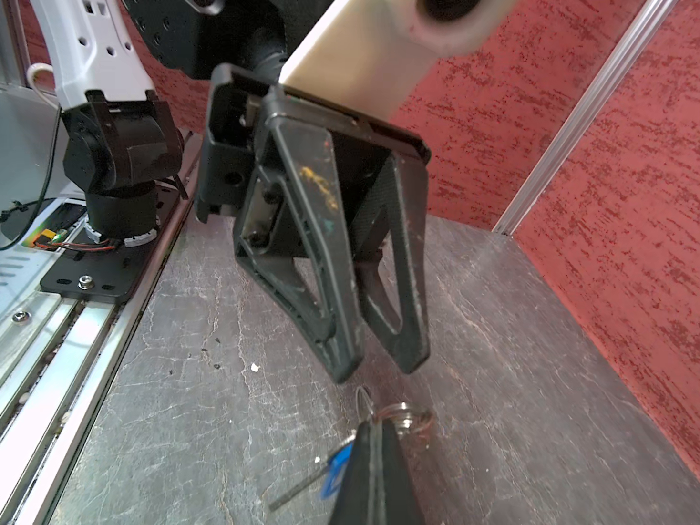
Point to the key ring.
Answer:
[406, 418]

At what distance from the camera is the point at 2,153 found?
16.74 inches

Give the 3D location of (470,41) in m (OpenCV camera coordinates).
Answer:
(0.042, -0.070, 0.107)

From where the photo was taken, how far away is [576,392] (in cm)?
45.8

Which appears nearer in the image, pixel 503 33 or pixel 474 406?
pixel 474 406

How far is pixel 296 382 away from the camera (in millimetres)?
331

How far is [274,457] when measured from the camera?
0.28m

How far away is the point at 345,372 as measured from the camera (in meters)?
0.10

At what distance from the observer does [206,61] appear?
193 mm

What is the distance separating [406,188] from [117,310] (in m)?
0.33

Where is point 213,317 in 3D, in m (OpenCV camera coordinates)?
(-0.145, 0.055, 0.356)

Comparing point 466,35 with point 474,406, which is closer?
point 466,35

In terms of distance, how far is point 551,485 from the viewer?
13.24 inches

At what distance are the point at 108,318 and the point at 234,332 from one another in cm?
11.2

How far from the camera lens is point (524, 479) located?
0.33 meters

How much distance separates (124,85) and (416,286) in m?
0.33

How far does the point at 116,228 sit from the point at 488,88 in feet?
2.20

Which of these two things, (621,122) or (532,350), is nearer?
(532,350)

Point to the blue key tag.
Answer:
(337, 469)
